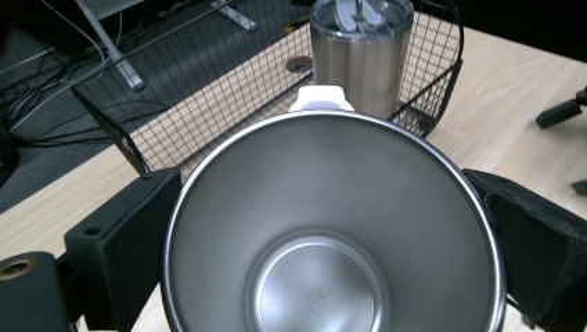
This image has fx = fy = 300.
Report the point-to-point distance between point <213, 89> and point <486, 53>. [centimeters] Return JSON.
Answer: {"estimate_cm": 44.0}
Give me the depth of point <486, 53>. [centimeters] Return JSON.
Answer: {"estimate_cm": 47.0}
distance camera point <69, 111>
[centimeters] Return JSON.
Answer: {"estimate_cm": 153.7}
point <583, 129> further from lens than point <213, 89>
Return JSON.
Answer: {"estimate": false}
